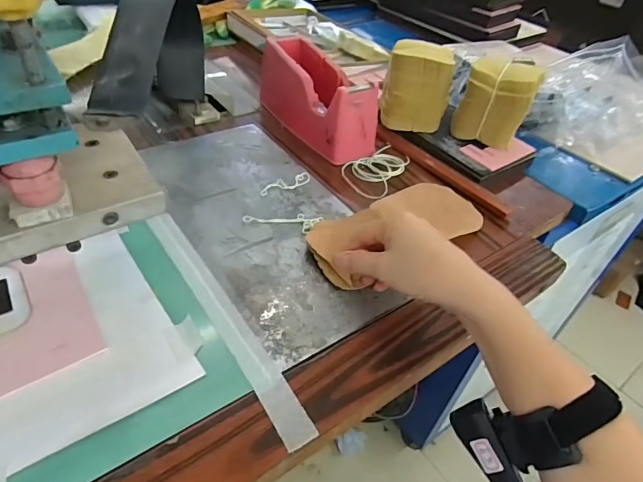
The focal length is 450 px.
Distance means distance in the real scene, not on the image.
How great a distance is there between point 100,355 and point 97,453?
0.07m

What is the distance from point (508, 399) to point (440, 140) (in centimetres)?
36.5

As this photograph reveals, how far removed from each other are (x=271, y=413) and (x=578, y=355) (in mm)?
1303

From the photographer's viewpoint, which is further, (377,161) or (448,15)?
(448,15)

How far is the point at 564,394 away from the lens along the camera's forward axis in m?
0.29

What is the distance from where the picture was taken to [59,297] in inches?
14.63

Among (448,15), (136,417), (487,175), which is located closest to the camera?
(136,417)

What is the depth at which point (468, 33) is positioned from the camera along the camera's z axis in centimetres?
88.0

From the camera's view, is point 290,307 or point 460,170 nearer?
point 290,307

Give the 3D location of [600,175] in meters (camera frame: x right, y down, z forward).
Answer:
(0.377, -0.089, 0.602)

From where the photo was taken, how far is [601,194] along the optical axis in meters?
0.57

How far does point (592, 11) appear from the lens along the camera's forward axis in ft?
5.71

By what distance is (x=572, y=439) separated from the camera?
0.931 ft

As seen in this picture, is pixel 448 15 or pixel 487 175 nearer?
pixel 487 175

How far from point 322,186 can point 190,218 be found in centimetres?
15.8

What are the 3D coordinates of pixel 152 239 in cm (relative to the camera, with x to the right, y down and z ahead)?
(-16.5, -0.1, 43.4)

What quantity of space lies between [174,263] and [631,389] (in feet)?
4.67

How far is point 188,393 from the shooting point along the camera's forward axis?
0.33 meters

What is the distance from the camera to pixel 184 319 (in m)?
0.37

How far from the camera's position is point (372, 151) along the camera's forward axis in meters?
0.58

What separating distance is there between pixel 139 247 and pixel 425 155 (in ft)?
1.21

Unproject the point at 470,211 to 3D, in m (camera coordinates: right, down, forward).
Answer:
(0.166, -0.033, 0.498)

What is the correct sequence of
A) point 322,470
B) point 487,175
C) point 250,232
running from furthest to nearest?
point 322,470, point 487,175, point 250,232
